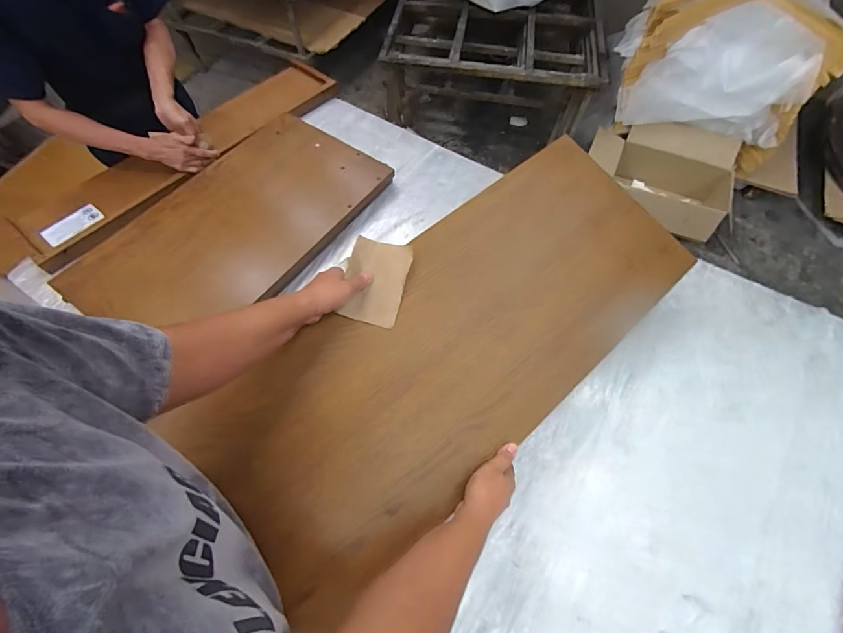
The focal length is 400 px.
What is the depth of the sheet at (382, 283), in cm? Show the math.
Endpoints: (384, 242), (363, 323)
Physical size ≈ 14.5 cm
Size in the image = sqrt((384 - 363)^2 + (323 - 242)^2) = 84 px
Depth = focal length * physical size / size in the image = 400 * 14.5 / 84 = 69.0 cm
